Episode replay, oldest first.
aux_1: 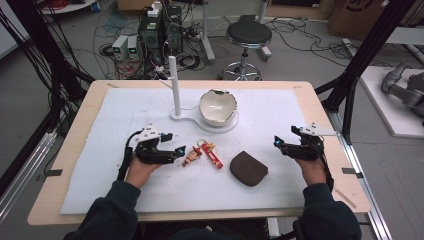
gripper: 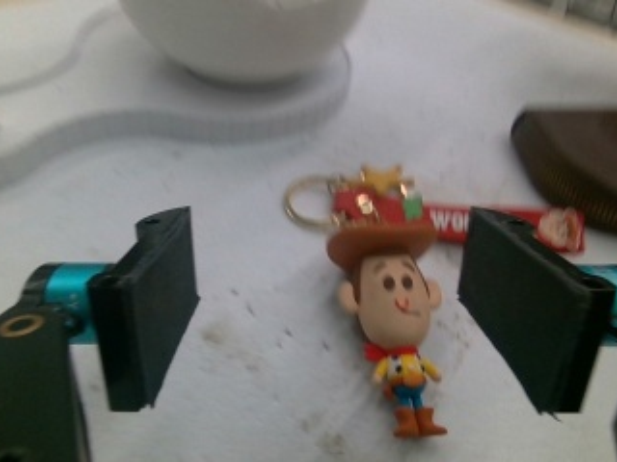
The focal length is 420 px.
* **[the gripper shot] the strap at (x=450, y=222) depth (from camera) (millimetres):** 197
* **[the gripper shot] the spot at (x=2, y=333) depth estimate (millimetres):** 61
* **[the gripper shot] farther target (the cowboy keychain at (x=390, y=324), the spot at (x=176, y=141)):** spot at (x=176, y=141)
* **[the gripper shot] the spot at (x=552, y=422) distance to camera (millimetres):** 145
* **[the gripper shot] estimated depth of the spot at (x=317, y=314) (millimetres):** 159
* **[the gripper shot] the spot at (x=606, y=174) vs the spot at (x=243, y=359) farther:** spot at (x=606, y=174)
